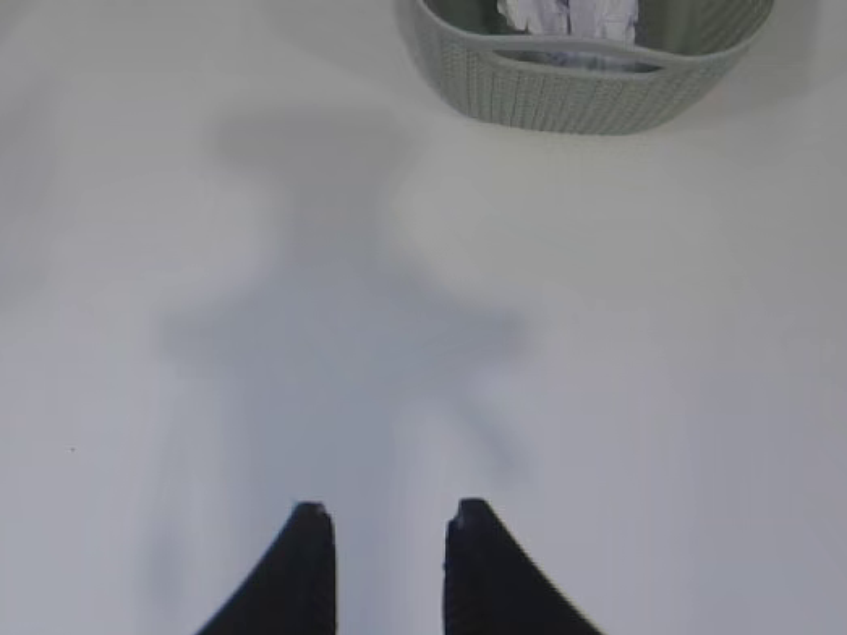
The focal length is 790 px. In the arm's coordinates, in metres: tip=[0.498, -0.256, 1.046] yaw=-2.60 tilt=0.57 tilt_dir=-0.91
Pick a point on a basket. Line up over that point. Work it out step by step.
Basket: pixel (600, 80)
Going straight down, the gripper lands at: (414, 485)
Offset right in the picture ≈ 0.078 m
Offset up in the picture ≈ 0.163 m
Picture right, in the arm's axes = (cos(yaw), sin(yaw)) = (cos(-2.60), sin(-2.60)) = (-0.857, -0.516)
Picture up, in the arm's axes = (-sin(yaw), cos(yaw)) = (0.516, -0.857)
Move = offset right × picture right + offset up × picture up = 0.078 × (-0.857, -0.516) + 0.163 × (0.516, -0.857) = (0.017, -0.180) m
Target = tip + move = (0.498, -0.256) + (0.017, -0.180) = (0.515, -0.436) m
Length of the move = √(0.017² + (-0.180)²) = 0.181 m
Lined up before the move (within 0.02 m)? 0.181 ≥ 0.02, so no
